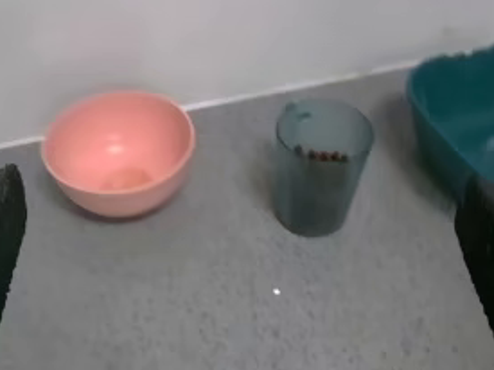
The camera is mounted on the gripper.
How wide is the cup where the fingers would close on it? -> 7.5 cm.
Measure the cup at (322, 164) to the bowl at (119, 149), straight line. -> 23.8 cm.
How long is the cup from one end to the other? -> 12.8 cm.
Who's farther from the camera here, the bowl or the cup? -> The bowl.
